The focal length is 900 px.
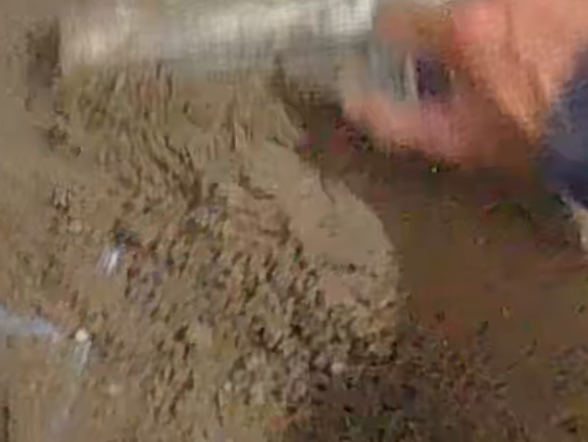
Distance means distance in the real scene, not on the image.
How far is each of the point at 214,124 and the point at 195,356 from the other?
114mm

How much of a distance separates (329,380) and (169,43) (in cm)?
18.1

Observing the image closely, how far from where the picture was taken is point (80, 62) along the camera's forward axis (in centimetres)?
44.5

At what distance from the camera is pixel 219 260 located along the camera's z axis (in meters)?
0.44

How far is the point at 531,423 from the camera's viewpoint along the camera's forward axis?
458mm

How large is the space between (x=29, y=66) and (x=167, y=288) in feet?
0.45

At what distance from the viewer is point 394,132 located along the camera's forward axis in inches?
16.64

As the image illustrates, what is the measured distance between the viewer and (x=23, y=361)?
429 millimetres

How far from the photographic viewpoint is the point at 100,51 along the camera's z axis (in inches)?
17.52

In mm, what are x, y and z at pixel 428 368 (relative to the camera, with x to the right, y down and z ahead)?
(58, 66, 446)

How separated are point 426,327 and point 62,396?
0.575 ft

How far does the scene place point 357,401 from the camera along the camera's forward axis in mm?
446

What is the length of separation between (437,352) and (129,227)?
156mm

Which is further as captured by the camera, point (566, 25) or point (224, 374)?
point (224, 374)

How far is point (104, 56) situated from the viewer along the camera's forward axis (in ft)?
1.46

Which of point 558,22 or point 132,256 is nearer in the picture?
point 558,22

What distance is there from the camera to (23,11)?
1.544ft

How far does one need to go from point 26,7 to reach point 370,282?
0.23 metres

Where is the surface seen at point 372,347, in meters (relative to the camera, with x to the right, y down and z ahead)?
(0.033, 0.058, 0.442)

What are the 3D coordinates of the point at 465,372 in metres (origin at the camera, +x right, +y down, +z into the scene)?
(0.075, 0.068, 0.451)

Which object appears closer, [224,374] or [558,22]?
[558,22]
